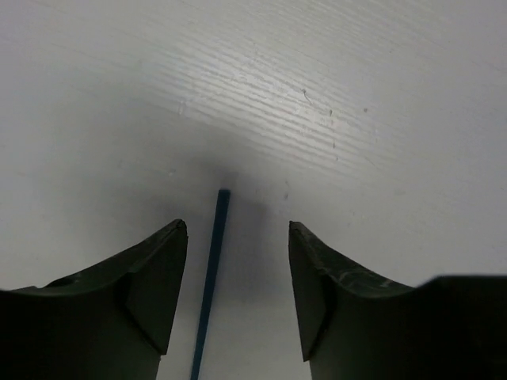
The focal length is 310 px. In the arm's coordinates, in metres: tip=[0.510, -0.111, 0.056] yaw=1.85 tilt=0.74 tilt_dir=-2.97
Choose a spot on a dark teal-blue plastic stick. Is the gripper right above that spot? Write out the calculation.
Dark teal-blue plastic stick: pixel (224, 194)
Where the gripper would land: (232, 211)
Offset right in the picture: about -0.005 m
Offset up in the picture: about 0.011 m
Picture right, in the arm's axes = (cos(yaw), sin(yaw)) = (cos(1.85), sin(1.85)) = (-0.276, 0.961)
Picture up, in the arm's axes = (-sin(yaw), cos(yaw)) = (-0.961, -0.276)
Move = offset right * picture right + offset up * picture up = -0.005 * (-0.276, 0.961) + 0.011 * (-0.961, -0.276) = (-0.009, -0.008) m
Target = tip + move = (0.510, -0.111) + (-0.009, -0.008) = (0.501, -0.119) m
Length of the move = sqrt((-0.009)^2 + (-0.008)^2) = 0.012 m
Lined up (within 0.02 m)? 0.012 < 0.02, so yes
